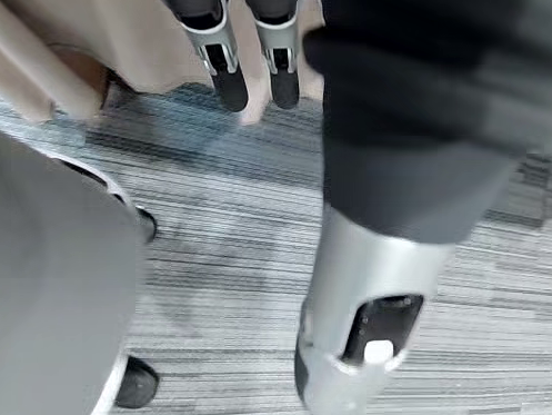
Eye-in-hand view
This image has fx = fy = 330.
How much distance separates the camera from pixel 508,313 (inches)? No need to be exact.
28 in.
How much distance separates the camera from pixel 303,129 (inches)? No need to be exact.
24 in.
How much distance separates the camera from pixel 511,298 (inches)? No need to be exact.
28 in.
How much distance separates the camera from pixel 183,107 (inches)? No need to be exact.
22 in.
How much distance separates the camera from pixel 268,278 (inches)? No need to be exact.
23 in.
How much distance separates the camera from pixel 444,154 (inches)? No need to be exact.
3 in.
